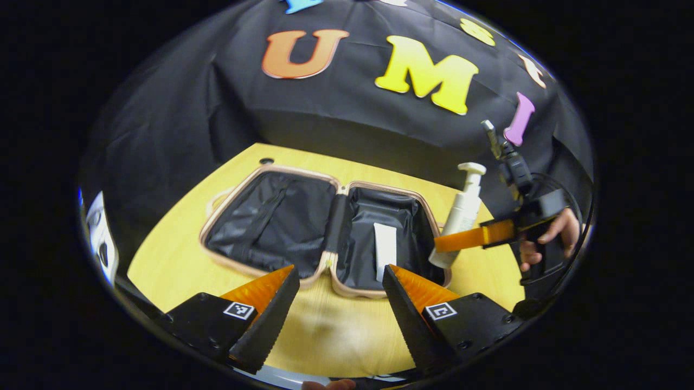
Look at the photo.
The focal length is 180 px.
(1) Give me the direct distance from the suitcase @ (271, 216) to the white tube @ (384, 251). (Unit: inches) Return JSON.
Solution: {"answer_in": 9}
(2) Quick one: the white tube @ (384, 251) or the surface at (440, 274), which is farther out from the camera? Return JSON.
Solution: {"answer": "white tube @ (384, 251)"}
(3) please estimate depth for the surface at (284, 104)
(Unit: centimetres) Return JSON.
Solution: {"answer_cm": 46}
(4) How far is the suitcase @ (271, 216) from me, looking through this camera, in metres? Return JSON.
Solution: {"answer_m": 0.29}
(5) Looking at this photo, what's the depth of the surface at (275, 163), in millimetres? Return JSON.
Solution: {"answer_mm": 502}
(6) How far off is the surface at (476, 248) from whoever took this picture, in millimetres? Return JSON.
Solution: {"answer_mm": 366}
